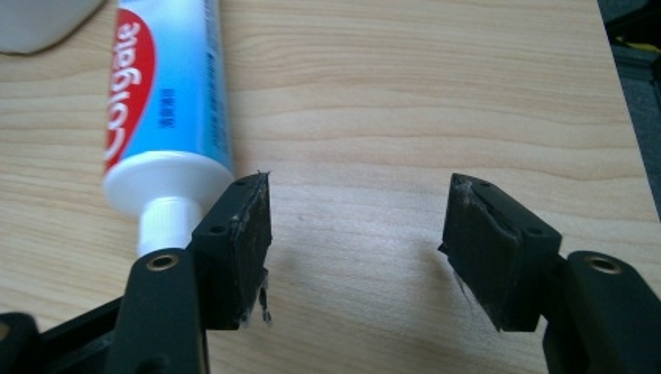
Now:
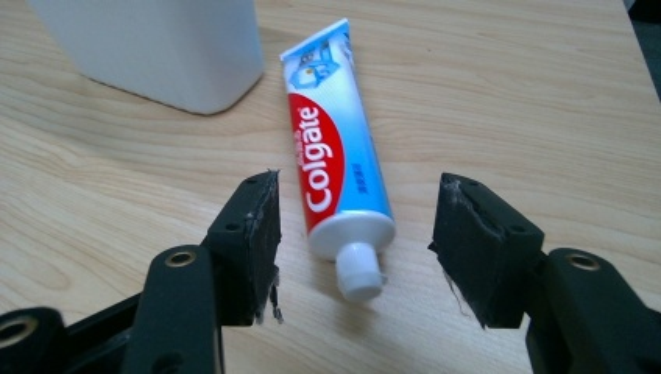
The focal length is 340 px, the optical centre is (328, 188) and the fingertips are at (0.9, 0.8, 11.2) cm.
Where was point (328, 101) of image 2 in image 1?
[155, 12]
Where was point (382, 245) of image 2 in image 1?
[213, 196]
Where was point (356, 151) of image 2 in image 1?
[174, 73]
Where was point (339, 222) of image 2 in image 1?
[130, 170]
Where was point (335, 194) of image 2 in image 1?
[129, 132]
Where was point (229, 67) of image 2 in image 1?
out of view
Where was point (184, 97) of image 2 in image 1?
out of view
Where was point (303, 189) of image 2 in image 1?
[105, 132]
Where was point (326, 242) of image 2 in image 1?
[123, 197]
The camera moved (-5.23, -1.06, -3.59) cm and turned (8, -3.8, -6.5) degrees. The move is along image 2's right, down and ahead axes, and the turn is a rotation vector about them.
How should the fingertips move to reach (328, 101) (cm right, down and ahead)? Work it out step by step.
In image 1: (155, 12)
Lens distortion: small
Without the rotation = (155, 12) rotated by (-8, 3.8, 6.5) degrees = (208, 57)
Parallax in x = 208 - 328 = -120 px
Pixels from centre = 208 - 328 = -120 px
Depth = (focal length * move right - pixels from centre * move ahead) / parallax = (340 * (-5.23) - (-120) * (-3.59)) / (-120) = (-1778.2 - 430.8) / (-120) = -2209 / (-120) = 18.4 cm
Right of the camera = (x - centre x) * depth / focal length = (328 - 328) * 18.4 / 340 = 0.0 cm
Down from the camera = (y - centre y) * depth / focal length = (101 - 188) * 18.4 / 340 = -4.7 cm
Offset = (right, down, depth) - fingertips = (0.0, -4.7, 18.4) - (0.9, 0.8, 11.2) = (-0.9, -5.5, 7.2) cm
Would closing now pinch that exact spot? no
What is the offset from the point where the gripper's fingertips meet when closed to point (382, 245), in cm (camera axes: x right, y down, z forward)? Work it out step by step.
In image 1: (213, 196)
Lens distortion: small
Without the rotation = (213, 196) rotated by (-8, 3.8, 6.5) degrees = (234, 231)
Parallax in x = 234 - 382 = -148 px
Pixels from centre = 234 - 328 = -94 px
Depth = (focal length * move right - pixels from centre * move ahead) / parallax = (340 * (-5.23) - (-94) * (-3.59)) / (-148) = (-1778.2 - 337.46) / (-148) = -2115.66 / (-148) = 14.3 cm
Right of the camera = (x - centre x) * depth / focal length = (382 - 328) * 14.3 / 340 = 2.3 cm
Down from the camera = (y - centre y) * depth / focal length = (245 - 188) * 14.3 / 340 = 2.4 cm
Offset = (right, down, depth) - fingertips = (2.3, 2.4, 14.3) - (0.9, 0.8, 11.2) = (1.4, 1.6, 3.1) cm
Would closing now pinch that exact spot? no
